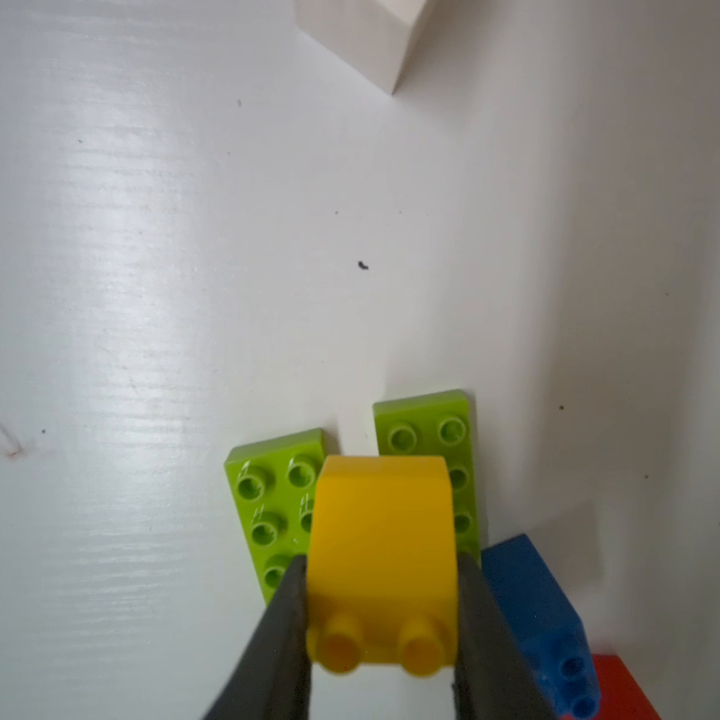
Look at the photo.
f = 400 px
which farther the yellow brick near 381,561 vs the lime base brick near 273,468 - The lime base brick.
width across the yellow brick near 381,561 - 31 millimeters.
d(the lime base brick near 273,468, the yellow brick near 381,561) - 55 millimeters.
